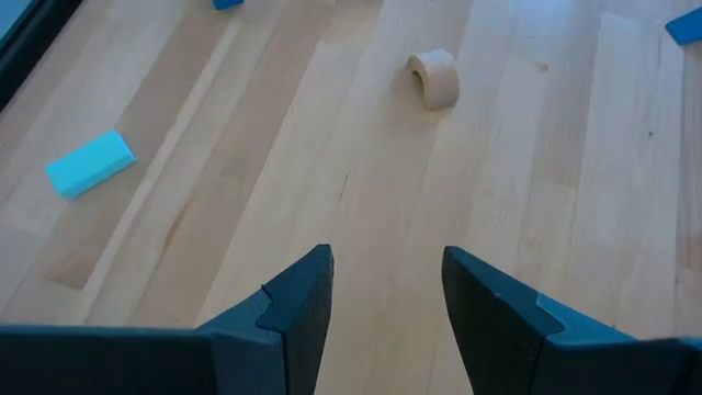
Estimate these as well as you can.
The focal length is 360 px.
After turning the printed photo 180 degrees, which side of the mint-teal block at pixel (90, 165) is the wooden arch block at pixel (434, 76) on, left or right?
Options: left | right
Answer: left
To bring the mint-teal block at pixel (90, 165) toward the wooden arch block at pixel (434, 76), should the gripper drag it rightward in the image?
Options: yes | no
Answer: yes
